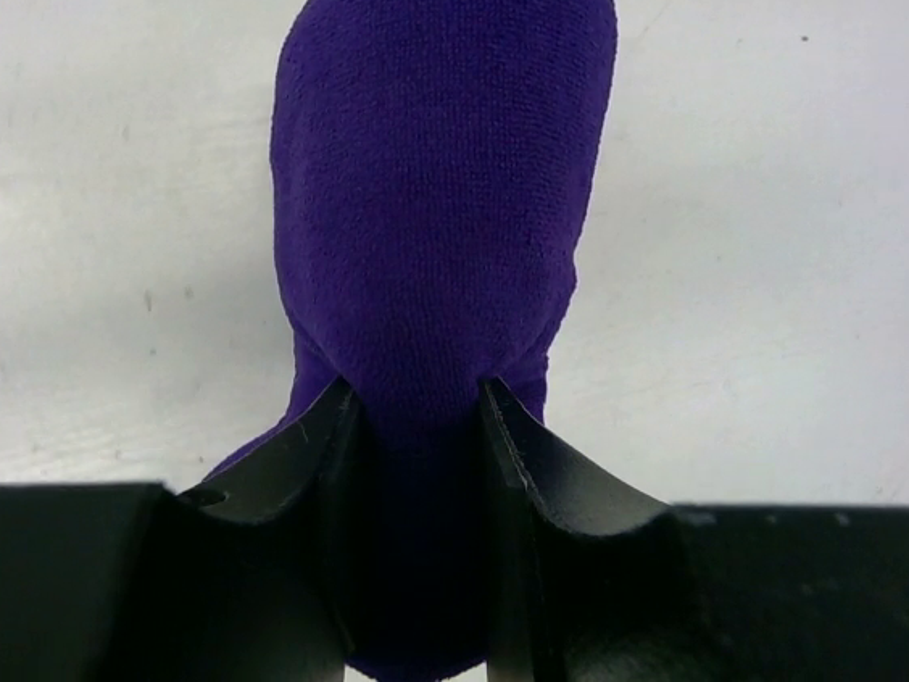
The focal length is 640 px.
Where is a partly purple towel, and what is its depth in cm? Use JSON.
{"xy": [448, 57], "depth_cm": 10.9}
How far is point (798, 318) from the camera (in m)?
0.321
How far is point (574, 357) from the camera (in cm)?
29.4
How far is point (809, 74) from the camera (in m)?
0.305
